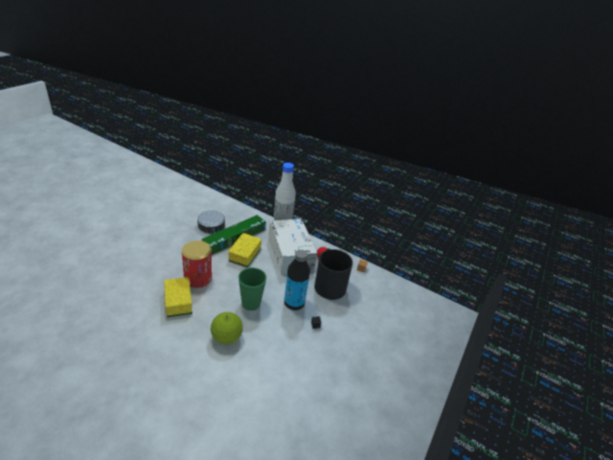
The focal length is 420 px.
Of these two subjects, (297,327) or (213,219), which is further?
(213,219)

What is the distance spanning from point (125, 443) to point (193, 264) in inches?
16.52

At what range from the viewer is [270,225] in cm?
127.6

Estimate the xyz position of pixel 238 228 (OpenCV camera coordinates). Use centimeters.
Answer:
(-20.9, -0.4, 128.7)

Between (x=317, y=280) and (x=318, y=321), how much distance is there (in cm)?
12.6

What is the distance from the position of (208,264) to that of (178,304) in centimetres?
12.7

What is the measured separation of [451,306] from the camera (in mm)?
1179

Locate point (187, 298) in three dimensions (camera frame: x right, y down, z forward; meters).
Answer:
(-0.293, 0.168, 1.038)

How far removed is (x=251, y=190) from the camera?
2.926 meters

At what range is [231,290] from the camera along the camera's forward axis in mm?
1130

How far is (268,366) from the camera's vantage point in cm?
95.9

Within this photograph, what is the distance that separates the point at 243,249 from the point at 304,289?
0.245m

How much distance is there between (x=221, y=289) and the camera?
1.129 metres

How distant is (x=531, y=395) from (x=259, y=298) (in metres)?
1.484

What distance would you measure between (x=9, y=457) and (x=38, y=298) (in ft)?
1.287

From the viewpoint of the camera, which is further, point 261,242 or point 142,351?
point 261,242

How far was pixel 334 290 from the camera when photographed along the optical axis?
3.690ft

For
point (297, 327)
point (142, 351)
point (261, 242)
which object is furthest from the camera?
point (261, 242)

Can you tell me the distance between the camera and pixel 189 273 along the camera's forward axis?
108.9cm

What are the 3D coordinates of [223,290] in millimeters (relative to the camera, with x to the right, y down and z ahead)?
(-221, 162, 1127)

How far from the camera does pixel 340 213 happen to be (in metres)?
2.827

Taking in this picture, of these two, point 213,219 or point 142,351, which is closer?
point 142,351

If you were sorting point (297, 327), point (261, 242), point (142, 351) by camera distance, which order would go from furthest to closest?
point (261, 242) → point (297, 327) → point (142, 351)
